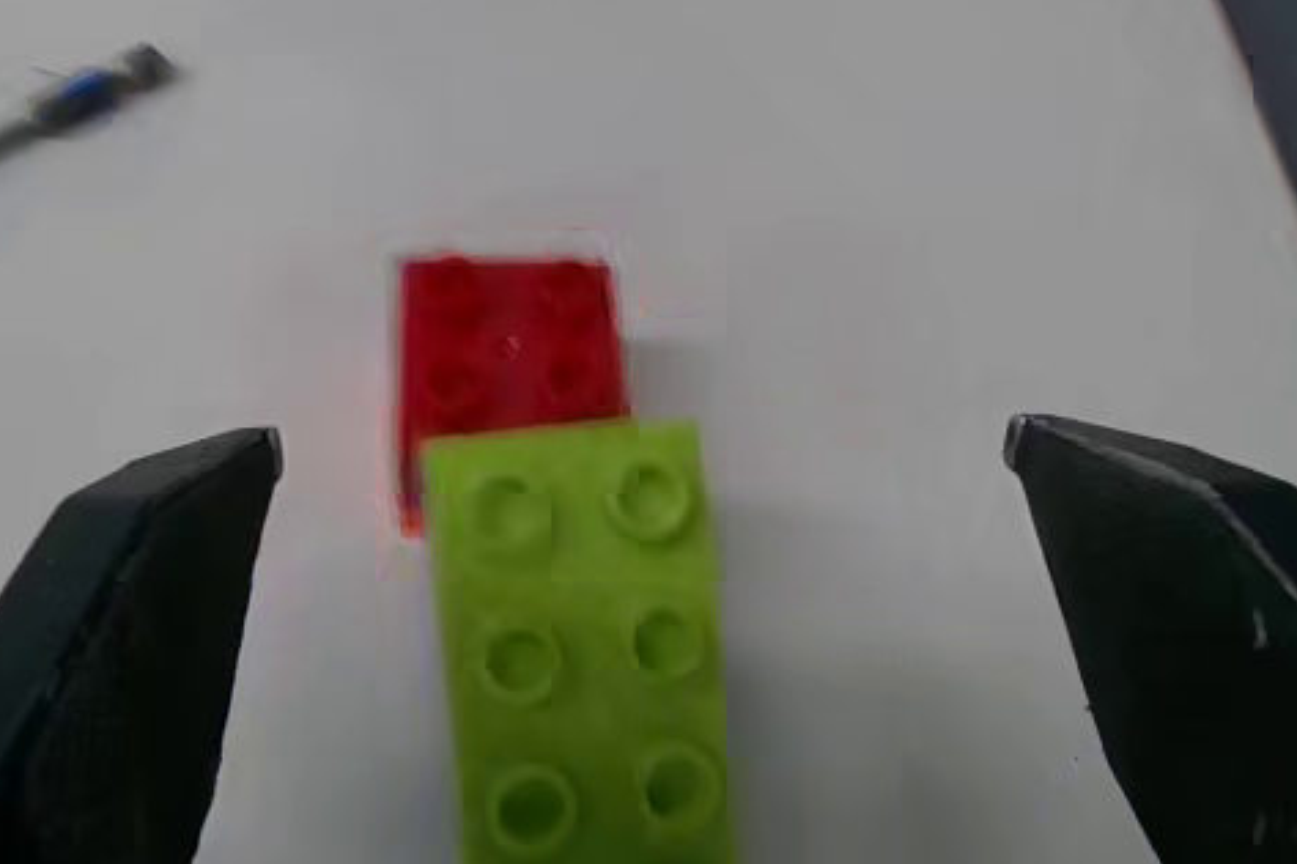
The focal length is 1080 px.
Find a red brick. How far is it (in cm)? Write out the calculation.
Position in the image: (511, 349)
Opposite edges: (398, 394), (626, 394)
Span in pixels = 626 - 398 = 228 px
Physical span ~ 3.0 cm
Distance = focal length * physical span / span in pixels = 1080 * 3.0 / 228 = 14.2 cm
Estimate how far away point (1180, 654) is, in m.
0.077
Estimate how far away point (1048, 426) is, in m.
0.098
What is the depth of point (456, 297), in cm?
14.4
